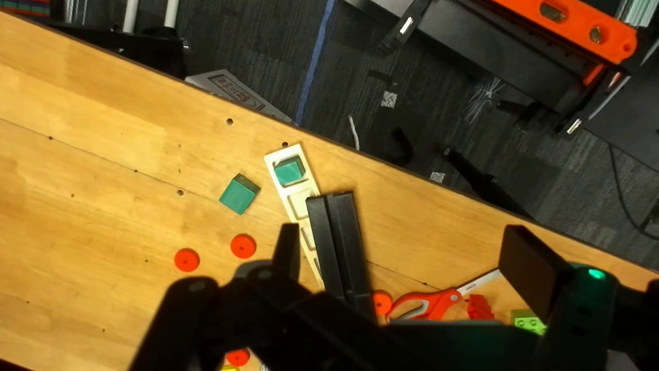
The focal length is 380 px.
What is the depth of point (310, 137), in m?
0.511
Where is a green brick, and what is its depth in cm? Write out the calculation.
Pixel: (239, 195)
Opposite edges: (230, 208), (249, 180)
Size in pixels = sqrt((249 - 230)**2 + (208 - 180)**2) = 34 px
Real size ~ 4.7 cm
Distance from the camera = focal length * real size / size in pixels = 380 * 4.7 / 34 = 52.5 cm
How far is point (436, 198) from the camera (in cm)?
51.7
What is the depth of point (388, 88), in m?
1.376
